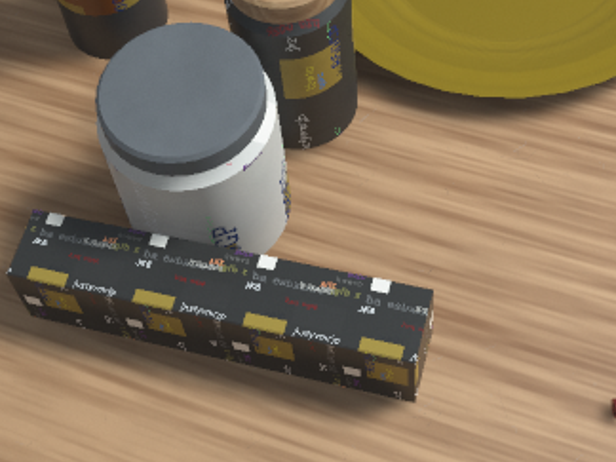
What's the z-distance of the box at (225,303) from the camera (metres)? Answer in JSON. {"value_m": 0.599}
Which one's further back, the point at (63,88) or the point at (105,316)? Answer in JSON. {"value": "point at (63,88)"}
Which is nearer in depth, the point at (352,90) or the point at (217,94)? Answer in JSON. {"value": "point at (217,94)"}
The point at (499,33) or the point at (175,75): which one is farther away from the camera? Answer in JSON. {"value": "point at (499,33)"}
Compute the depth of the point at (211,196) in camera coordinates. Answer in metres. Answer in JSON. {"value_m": 0.591}
